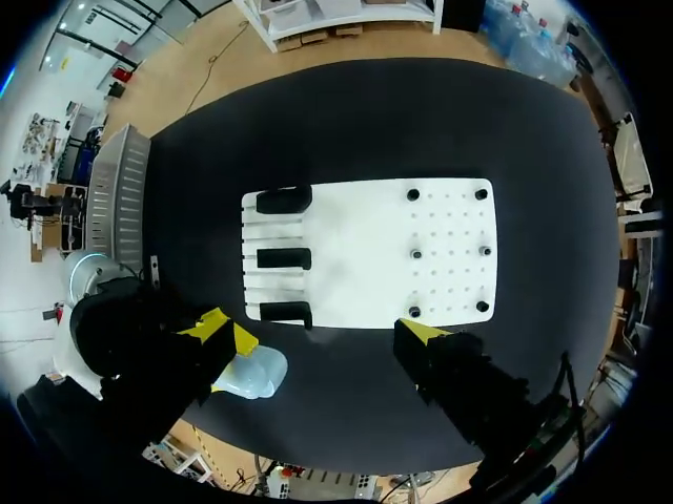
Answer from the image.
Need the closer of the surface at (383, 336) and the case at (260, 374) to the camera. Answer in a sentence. Of the surface at (383, 336) and the case at (260, 374), nearest the camera position is the case at (260, 374).
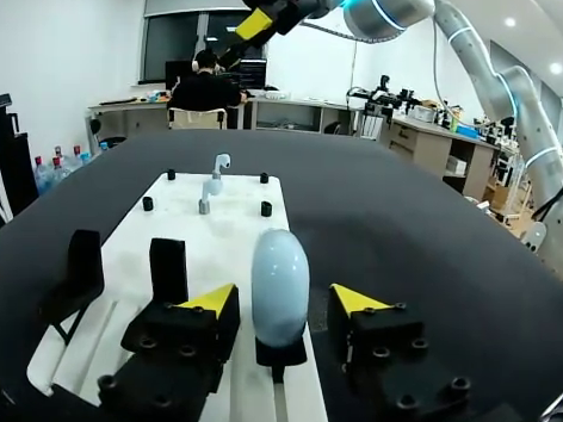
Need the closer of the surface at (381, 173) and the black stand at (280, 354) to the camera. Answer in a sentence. Of the surface at (381, 173) and the black stand at (280, 354), nearest the camera position is the black stand at (280, 354).
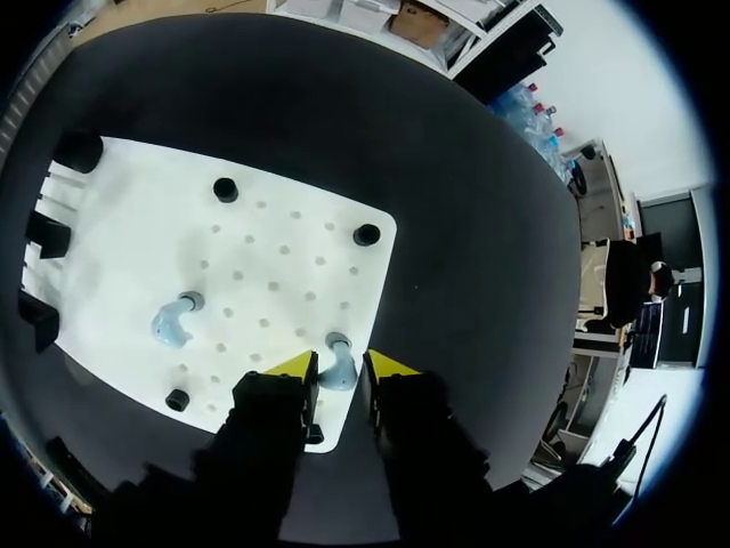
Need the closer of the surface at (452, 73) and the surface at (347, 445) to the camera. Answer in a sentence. Of the surface at (452, 73) and the surface at (347, 445), nearest the camera position is the surface at (347, 445).
